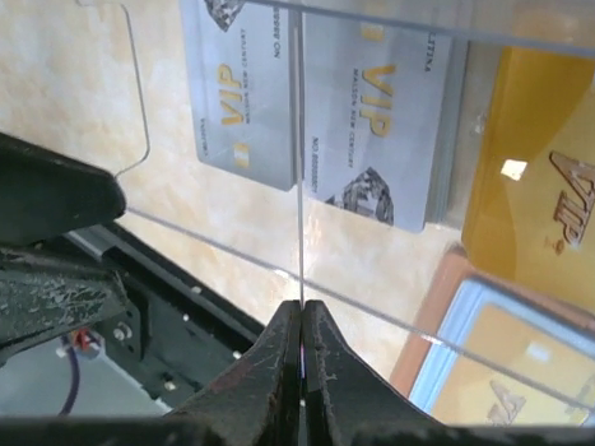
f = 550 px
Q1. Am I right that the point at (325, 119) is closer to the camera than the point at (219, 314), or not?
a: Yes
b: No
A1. a

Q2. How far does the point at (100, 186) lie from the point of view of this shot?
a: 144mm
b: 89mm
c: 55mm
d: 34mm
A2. a

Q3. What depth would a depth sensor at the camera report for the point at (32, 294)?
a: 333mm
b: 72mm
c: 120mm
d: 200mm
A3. c

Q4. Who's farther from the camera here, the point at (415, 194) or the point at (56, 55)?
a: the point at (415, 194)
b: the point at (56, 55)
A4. b

